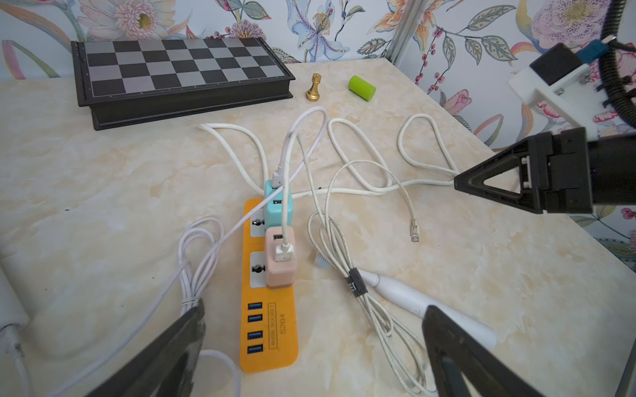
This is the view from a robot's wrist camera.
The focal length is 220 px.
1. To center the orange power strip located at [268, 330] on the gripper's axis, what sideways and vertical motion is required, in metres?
left: 0.040 / down: 0.099
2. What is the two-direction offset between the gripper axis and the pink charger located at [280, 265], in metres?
left: 0.029 / down: 0.046
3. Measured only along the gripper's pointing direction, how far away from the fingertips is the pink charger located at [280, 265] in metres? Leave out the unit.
0.078
